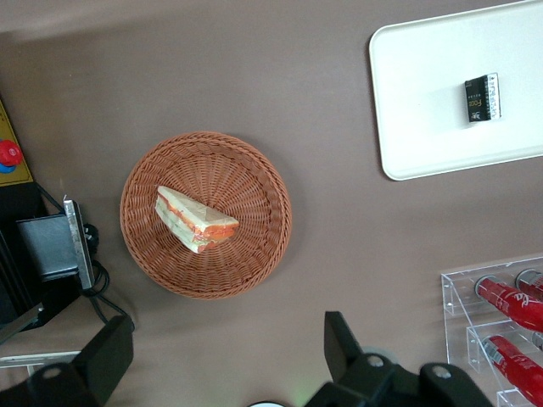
80 cm: is the spot at pixel column 345, row 264 farther than that from the camera? Reply YES or NO. NO
how much further is the spot at pixel column 186, row 381 than the spot at pixel column 417, row 129 from the cam
Reply in plain English. About 9.5 cm.
What's the depth of the spot at pixel column 446, row 246 in this frame? Reply in plain English. Roughly 63.9 cm from the viewpoint.
